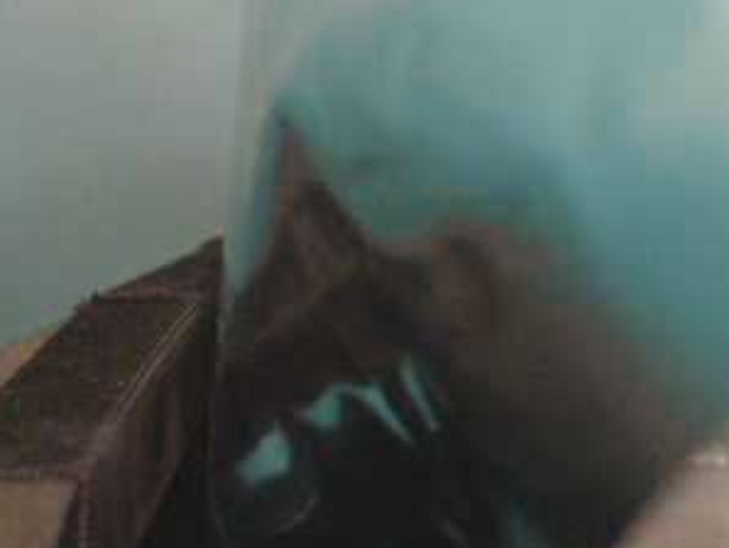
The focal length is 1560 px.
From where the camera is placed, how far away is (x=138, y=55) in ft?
0.696

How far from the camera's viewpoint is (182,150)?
21.0 centimetres

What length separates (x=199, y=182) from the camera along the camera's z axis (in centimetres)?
20.9

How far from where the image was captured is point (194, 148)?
0.210 meters

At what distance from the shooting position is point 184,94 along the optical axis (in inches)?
8.33

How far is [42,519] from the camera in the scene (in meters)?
0.091

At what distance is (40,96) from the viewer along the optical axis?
8.22 inches

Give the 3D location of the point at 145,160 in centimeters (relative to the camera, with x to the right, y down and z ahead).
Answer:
(-2.9, -1.5, 20.9)

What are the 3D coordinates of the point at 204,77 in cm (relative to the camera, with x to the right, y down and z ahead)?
(-2.2, -2.7, 21.2)

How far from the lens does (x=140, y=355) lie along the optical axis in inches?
4.64

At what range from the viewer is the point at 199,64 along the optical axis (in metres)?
0.213
